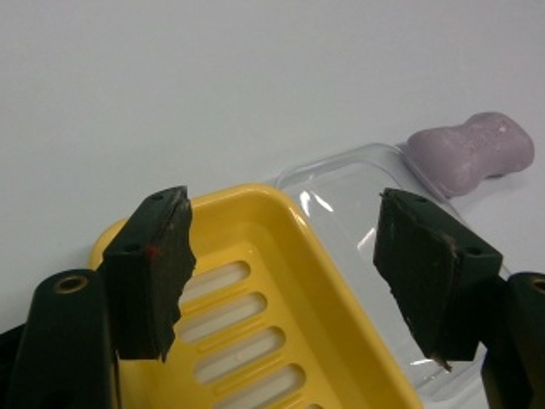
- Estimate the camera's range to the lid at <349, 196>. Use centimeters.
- ~23.1 centimeters
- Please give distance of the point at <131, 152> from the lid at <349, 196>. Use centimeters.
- ~13.3 centimeters
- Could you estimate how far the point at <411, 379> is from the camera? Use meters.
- ~0.175 meters
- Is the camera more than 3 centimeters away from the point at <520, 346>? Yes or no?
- yes
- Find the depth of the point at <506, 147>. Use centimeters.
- ~24.7 centimeters
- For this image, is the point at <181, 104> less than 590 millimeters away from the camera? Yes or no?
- yes
